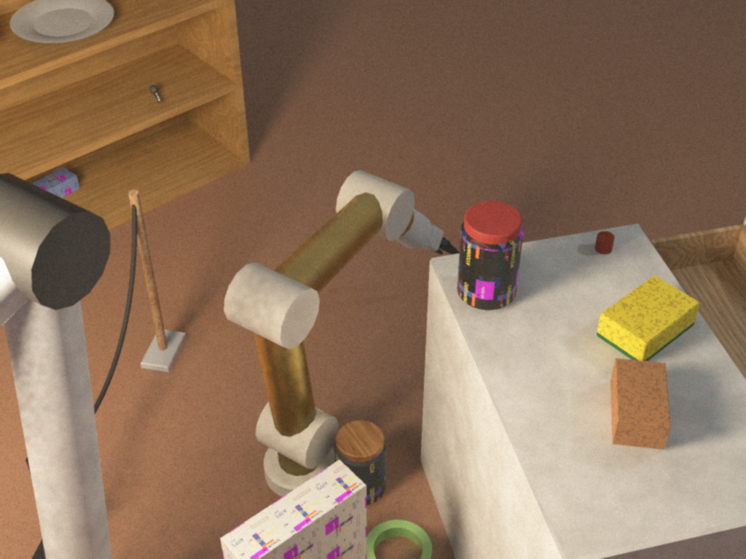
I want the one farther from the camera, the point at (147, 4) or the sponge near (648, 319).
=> The point at (147, 4)
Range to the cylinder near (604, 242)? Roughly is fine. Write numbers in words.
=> One hundred forty-seven centimetres
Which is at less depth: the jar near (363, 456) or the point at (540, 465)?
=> The point at (540, 465)
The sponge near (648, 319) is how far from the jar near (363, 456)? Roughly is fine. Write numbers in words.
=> Fifty-one centimetres
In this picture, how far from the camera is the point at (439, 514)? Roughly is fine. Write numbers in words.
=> One hundred seventy centimetres
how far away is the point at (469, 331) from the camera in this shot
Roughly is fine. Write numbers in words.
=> One hundred thirty-eight centimetres
